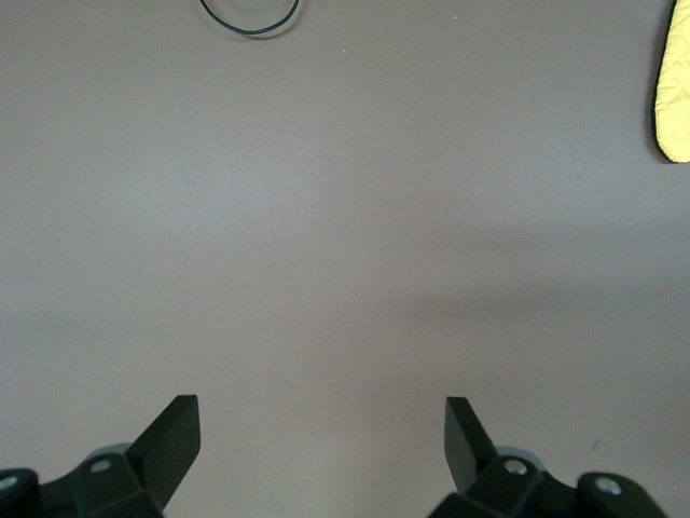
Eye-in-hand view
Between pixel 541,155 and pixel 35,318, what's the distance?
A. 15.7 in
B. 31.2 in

B

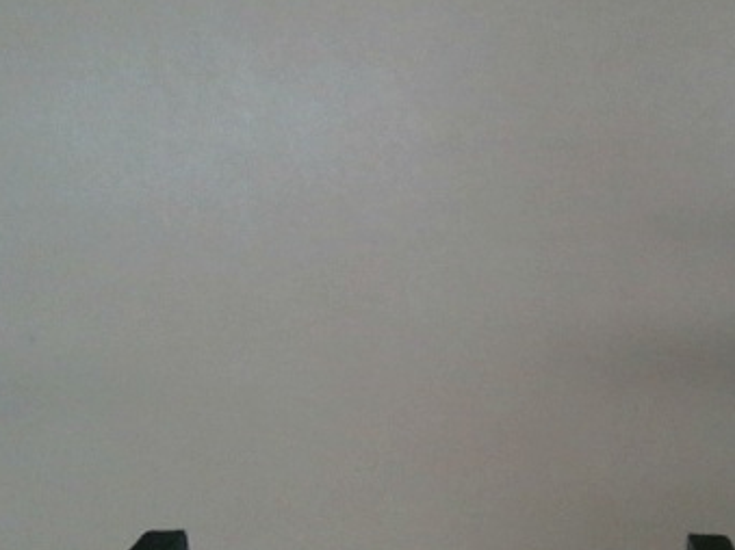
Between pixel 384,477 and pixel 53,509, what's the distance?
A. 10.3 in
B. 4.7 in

A

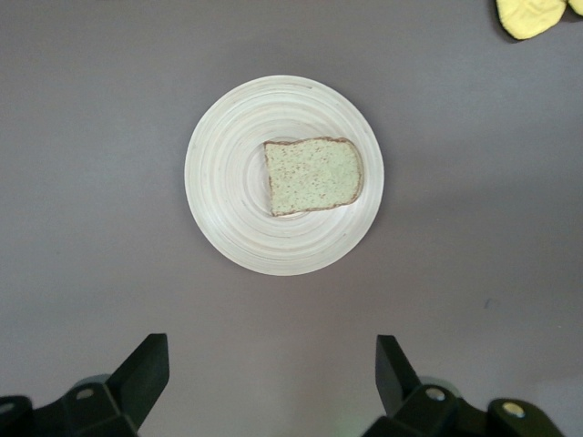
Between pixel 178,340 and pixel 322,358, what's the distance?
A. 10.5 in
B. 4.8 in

A

